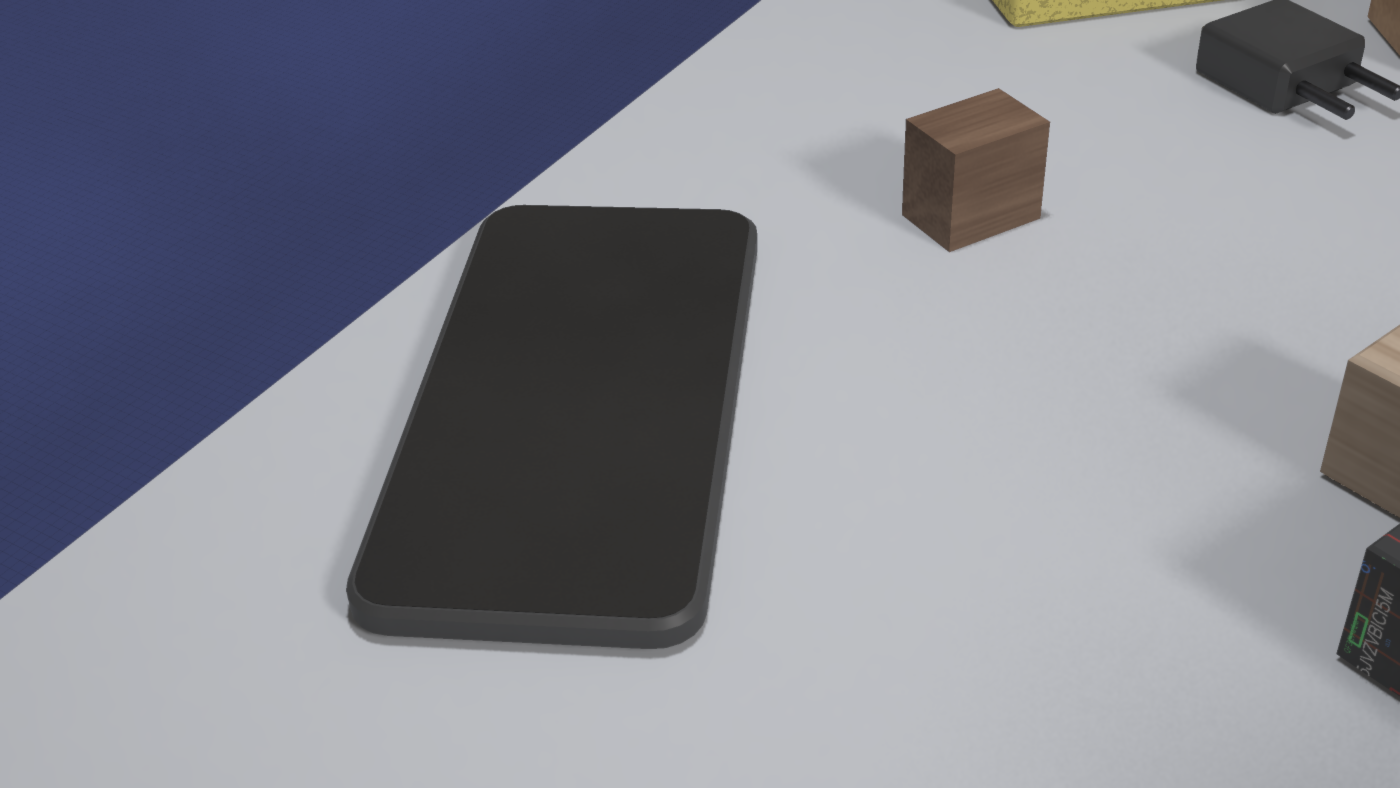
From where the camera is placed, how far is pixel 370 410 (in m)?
0.392

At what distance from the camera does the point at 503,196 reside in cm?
204.3

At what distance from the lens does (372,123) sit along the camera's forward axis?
219.6 centimetres

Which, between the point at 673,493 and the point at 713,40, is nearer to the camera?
the point at 673,493

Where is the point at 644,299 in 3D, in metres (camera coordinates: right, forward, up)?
(-0.013, 0.408, 0.023)

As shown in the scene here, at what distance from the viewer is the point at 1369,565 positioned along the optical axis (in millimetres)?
304

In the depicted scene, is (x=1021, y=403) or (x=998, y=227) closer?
(x=1021, y=403)

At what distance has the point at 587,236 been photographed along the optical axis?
16.96 inches

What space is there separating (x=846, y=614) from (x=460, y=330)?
0.123 meters

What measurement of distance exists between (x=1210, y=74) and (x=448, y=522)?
0.909 feet

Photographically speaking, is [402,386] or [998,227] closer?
[402,386]

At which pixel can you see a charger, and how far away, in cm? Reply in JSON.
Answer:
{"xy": [1287, 58], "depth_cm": 47.4}

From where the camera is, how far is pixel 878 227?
44.4 centimetres

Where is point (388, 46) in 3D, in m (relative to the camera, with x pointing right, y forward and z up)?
(-0.436, 2.366, 0.486)

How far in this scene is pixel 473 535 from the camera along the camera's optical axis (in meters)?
0.345

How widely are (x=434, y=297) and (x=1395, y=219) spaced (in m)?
0.248

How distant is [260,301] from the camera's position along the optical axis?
188.9 cm
